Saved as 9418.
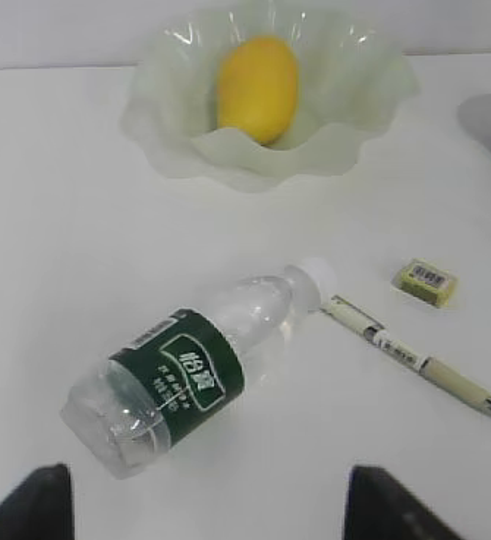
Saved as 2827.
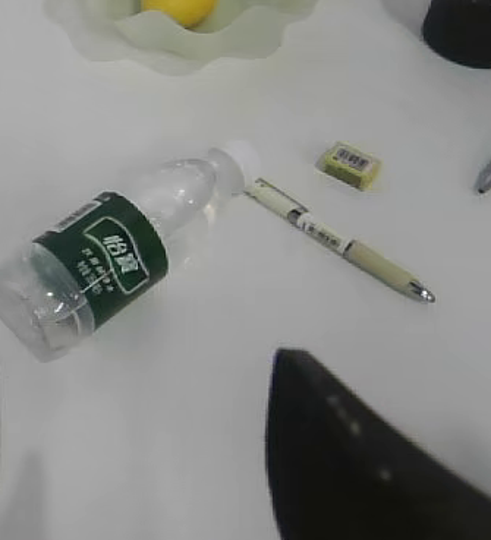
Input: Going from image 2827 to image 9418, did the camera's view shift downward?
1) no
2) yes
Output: 1
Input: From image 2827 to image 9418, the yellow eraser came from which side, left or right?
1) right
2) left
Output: 2
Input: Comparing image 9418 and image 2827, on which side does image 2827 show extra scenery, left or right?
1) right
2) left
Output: 1
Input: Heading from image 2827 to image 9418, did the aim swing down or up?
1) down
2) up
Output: 2
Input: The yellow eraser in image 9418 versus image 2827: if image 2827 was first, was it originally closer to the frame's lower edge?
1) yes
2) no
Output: 2
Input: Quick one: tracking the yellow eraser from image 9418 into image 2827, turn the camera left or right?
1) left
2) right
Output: 1
